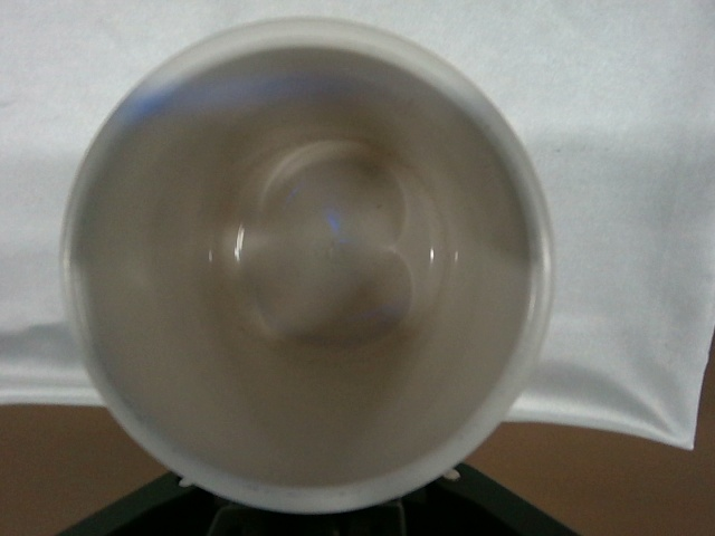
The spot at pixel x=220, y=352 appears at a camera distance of 146 mm.
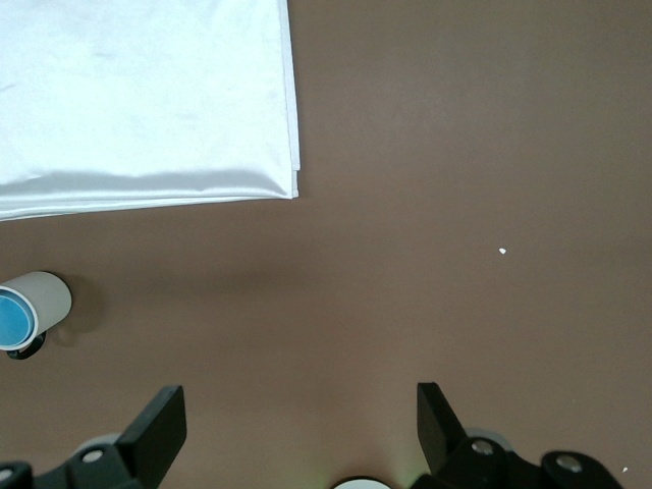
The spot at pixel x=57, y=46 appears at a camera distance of 535 mm.
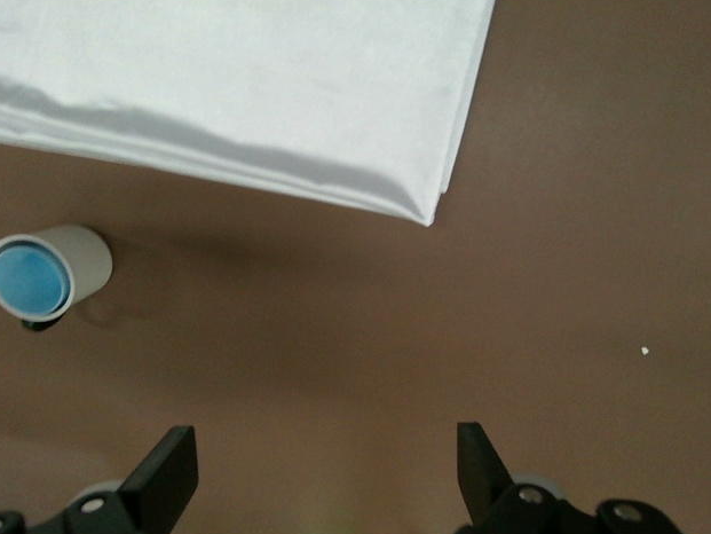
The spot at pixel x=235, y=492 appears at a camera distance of 634 mm.
